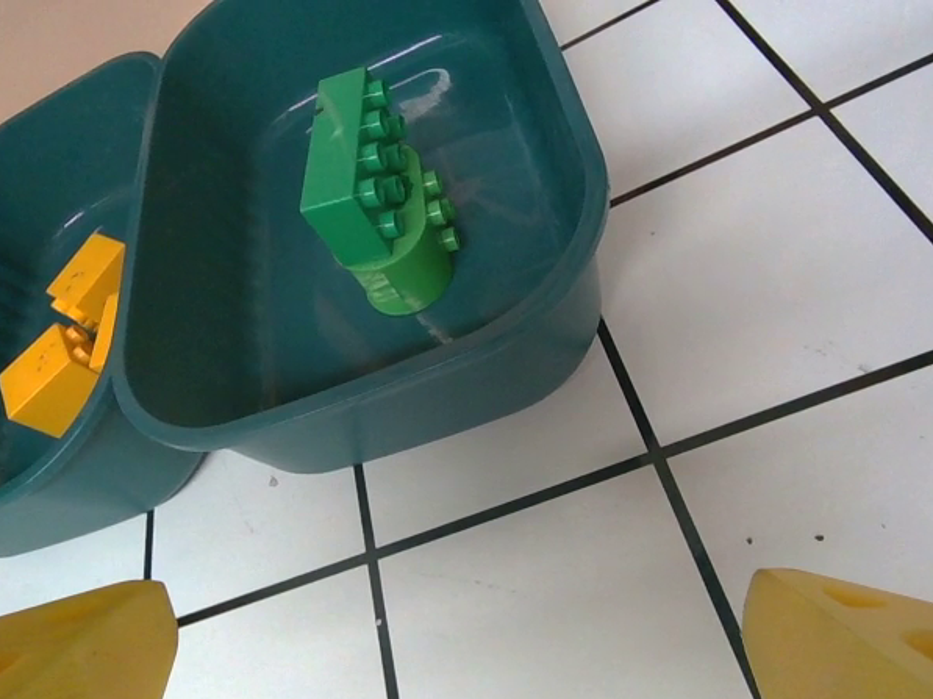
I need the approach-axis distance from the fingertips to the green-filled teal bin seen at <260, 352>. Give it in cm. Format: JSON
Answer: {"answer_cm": 17.1}
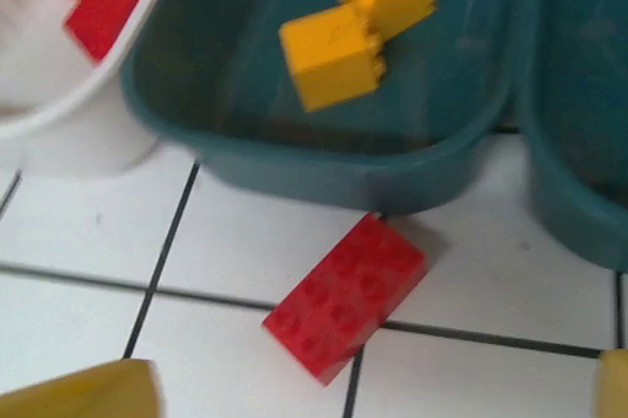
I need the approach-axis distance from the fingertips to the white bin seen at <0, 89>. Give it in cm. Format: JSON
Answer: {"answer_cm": 25.9}
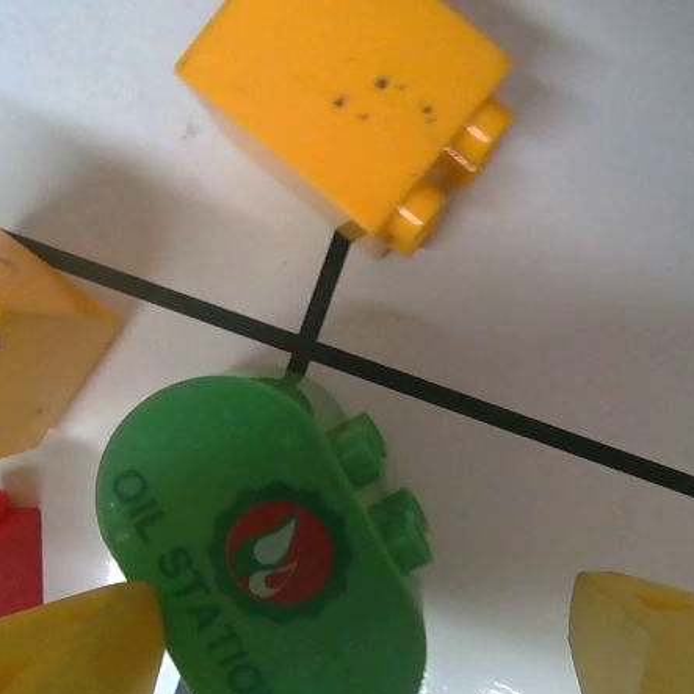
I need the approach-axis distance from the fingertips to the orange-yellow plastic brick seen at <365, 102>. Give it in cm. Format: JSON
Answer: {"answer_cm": 2.8}
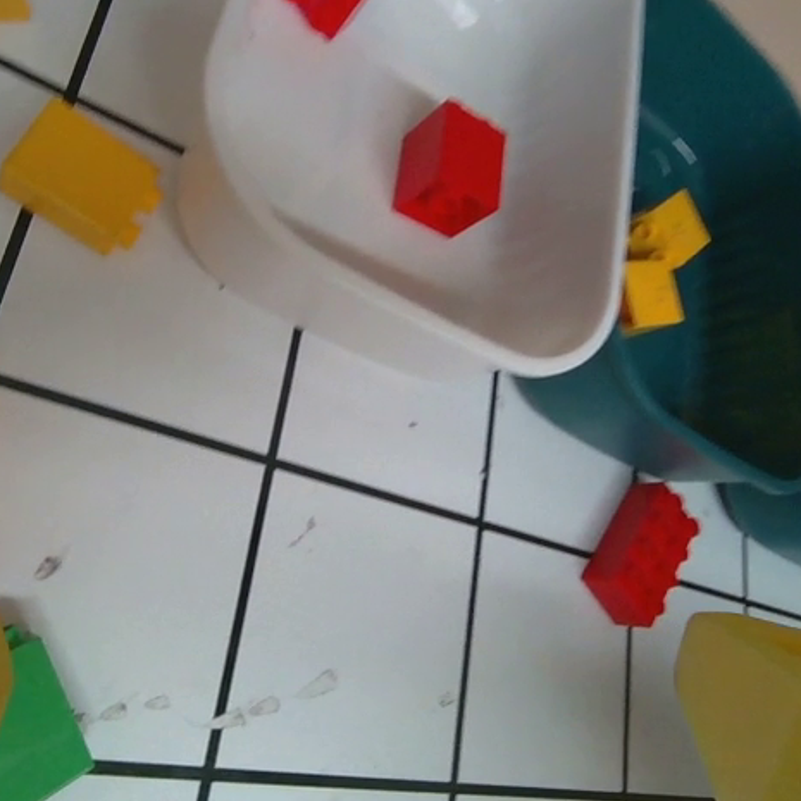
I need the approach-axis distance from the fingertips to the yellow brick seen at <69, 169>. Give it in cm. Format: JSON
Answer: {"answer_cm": 14.7}
